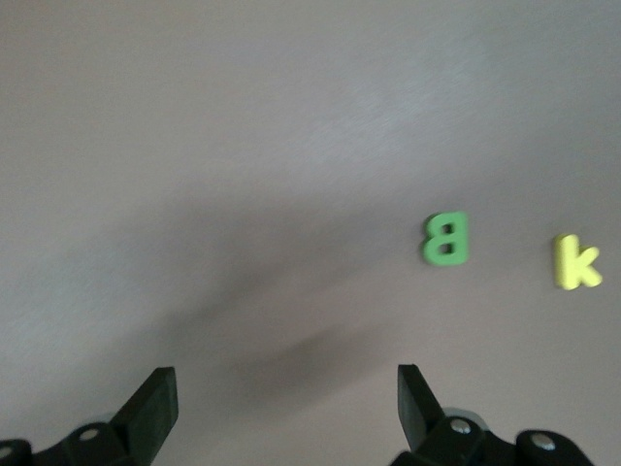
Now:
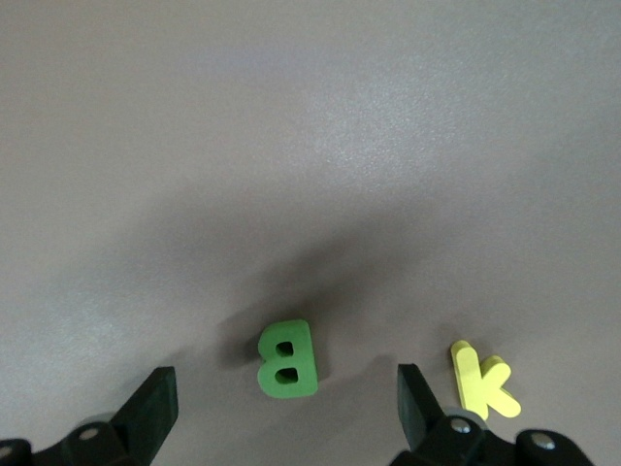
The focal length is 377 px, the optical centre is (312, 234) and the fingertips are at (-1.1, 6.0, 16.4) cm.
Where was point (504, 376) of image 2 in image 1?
[593, 256]
